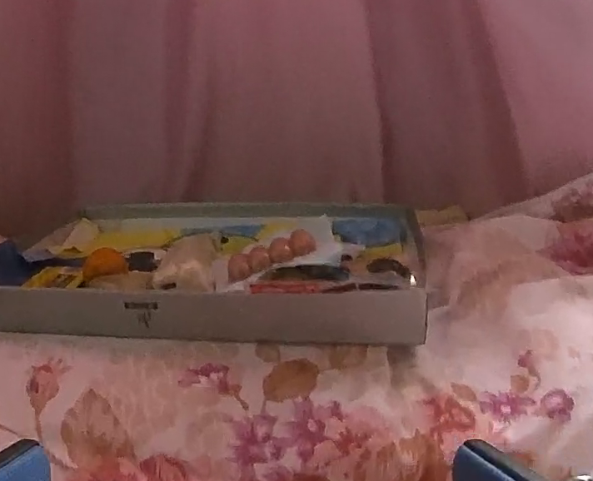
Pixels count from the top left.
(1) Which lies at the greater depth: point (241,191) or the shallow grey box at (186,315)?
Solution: Point (241,191).
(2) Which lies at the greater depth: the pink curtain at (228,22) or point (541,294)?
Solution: The pink curtain at (228,22).
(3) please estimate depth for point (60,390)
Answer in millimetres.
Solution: ~356 millimetres.
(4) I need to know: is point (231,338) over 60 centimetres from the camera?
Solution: No.
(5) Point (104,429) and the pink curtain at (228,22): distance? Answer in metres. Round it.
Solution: ~0.50 metres.
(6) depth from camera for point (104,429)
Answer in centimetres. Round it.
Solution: ~34 centimetres.
